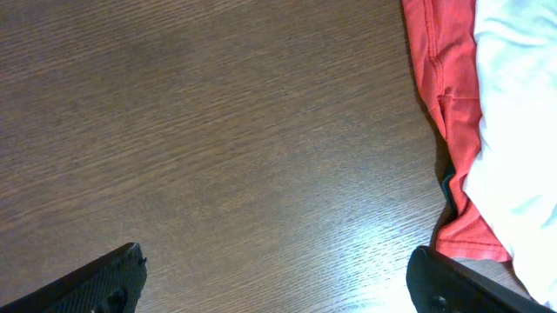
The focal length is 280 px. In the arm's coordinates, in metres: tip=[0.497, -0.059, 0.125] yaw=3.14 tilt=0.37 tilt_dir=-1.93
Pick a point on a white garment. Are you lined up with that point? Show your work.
White garment: pixel (511, 179)
Where the gripper would land: (254, 186)
Error right in the picture ≈ 0.211 m
Error up in the picture ≈ 0.004 m
Picture right, in the arm's axes = (cos(yaw), sin(yaw)) = (cos(3.14), sin(3.14)) = (-1.000, 0.002)
Picture up, in the arm's axes = (-sin(yaw), cos(yaw)) = (-0.002, -1.000)
Move = error right × picture right + error up × picture up = 0.211 × (-1.000, 0.002) + 0.004 × (-0.002, -1.000) = (-0.211, -0.004) m
Goal = tip + move = (0.497, -0.059) + (-0.211, -0.004) = (0.286, -0.063) m
Length of the move = √((-0.211)² + (-0.004)²) = 0.211 m
Lined up (within 0.02 m)? 0.211 ≥ 0.02, so no
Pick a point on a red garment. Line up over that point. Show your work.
Red garment: pixel (439, 18)
Where the gripper would land: (254, 186)
Error right in the picture ≈ 0.148 m
Error up in the picture ≈ 0.133 m
Picture right, in the arm's axes = (cos(yaw), sin(yaw)) = (cos(3.14), sin(3.14)) = (-1.000, 0.002)
Picture up, in the arm's axes = (-sin(yaw), cos(yaw)) = (-0.002, -1.000)
Move = error right × picture right + error up × picture up = 0.148 × (-1.000, 0.002) + 0.133 × (-0.002, -1.000) = (-0.148, -0.133) m
Goal = tip + move = (0.497, -0.059) + (-0.148, -0.133) = (0.349, -0.192) m
Length of the move = √((-0.148)² + (-0.133)²) = 0.199 m
Lined up already (within 0.02 m)? 0.199 ≥ 0.02, so no
